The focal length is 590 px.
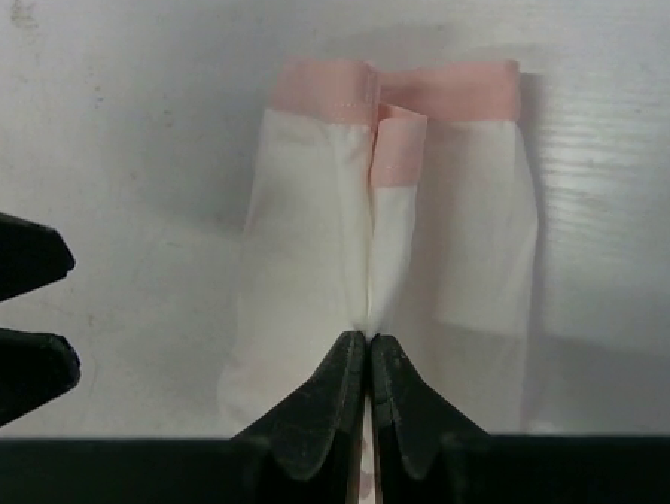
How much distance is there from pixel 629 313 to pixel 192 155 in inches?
6.26

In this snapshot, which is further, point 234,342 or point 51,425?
point 51,425

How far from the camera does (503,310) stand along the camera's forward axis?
6.38 inches

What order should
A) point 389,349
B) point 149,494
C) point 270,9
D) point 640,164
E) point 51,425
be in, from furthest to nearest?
1. point 51,425
2. point 270,9
3. point 640,164
4. point 389,349
5. point 149,494

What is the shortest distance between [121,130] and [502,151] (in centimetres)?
15.6

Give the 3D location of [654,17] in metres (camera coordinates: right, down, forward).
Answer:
(0.082, -0.060, 0.146)

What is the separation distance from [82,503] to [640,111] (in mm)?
159

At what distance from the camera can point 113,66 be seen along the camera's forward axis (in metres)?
0.239

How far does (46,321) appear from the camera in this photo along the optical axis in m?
0.274

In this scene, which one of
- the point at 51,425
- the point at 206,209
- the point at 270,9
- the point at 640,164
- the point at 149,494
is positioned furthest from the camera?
the point at 51,425

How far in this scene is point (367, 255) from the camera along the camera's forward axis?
151mm

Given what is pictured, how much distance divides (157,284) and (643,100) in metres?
0.184

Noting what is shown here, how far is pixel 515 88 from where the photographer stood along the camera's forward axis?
0.511 ft

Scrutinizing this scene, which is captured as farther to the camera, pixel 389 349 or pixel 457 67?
pixel 457 67

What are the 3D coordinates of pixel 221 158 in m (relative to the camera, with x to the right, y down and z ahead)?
(-0.041, -0.034, 0.217)

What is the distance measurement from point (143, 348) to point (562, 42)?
19.2cm

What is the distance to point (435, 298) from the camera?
0.164 metres

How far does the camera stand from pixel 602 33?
0.152 metres

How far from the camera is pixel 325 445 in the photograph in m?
0.077

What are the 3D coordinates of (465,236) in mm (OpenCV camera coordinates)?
(36, -4, 160)

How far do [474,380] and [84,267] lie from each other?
177 millimetres

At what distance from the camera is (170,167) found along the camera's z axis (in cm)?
23.0

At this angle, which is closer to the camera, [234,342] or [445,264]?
[445,264]
